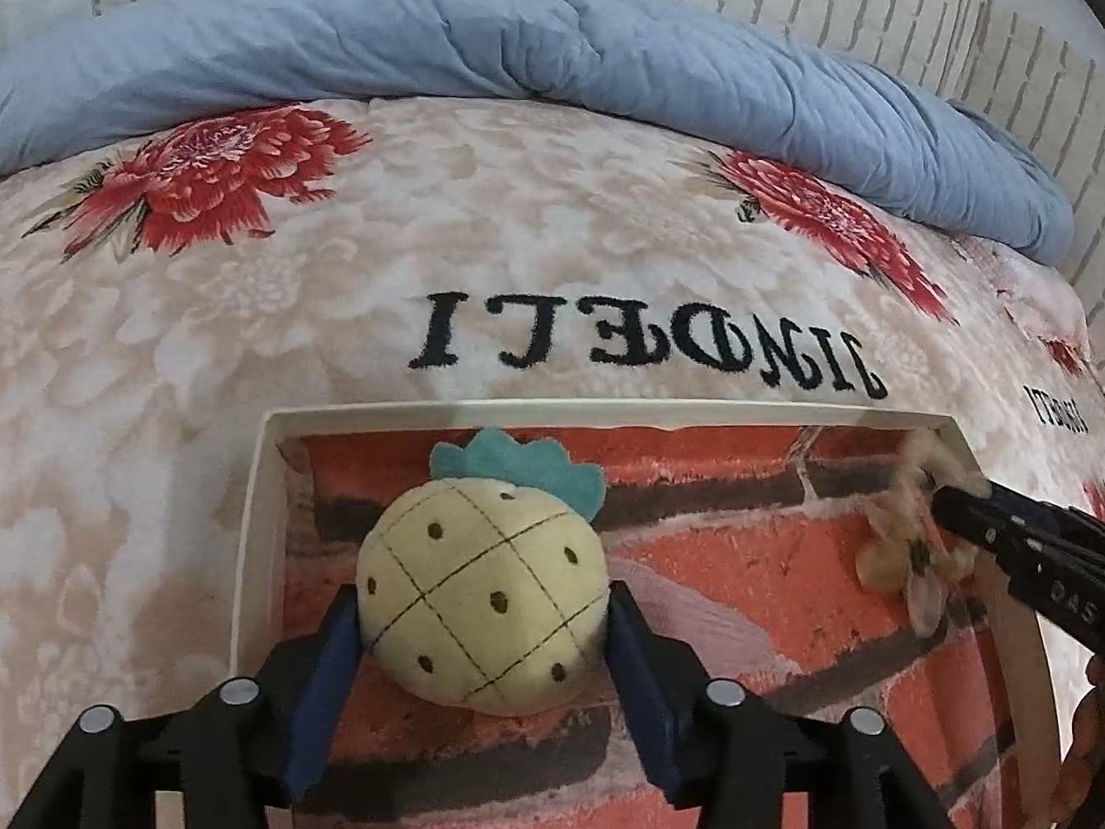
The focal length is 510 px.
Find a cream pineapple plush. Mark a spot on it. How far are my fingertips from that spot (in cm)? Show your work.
Where the fingertips would meet: pixel (479, 601), depth ≈ 13.1 cm
Cream pineapple plush: pixel (482, 577), depth ≈ 9.9 cm
Forward = object depth - fingertip depth = 9.9 - 13.1 = -3.2 cm
Right of the fingertips ≈ 0.1 cm
Down from the fingertips ≈ -1.3 cm
Distance = √(forward² + right² + down²) = √((-3.2)² + 0.1² + (-1.3)²) = 3.5 cm
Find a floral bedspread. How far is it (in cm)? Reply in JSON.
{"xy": [57, 358], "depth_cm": 18.5}
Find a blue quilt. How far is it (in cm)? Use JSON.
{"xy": [428, 30], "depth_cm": 34.2}
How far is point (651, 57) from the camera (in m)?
0.366
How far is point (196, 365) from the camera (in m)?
0.189
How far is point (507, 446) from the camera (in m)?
0.133
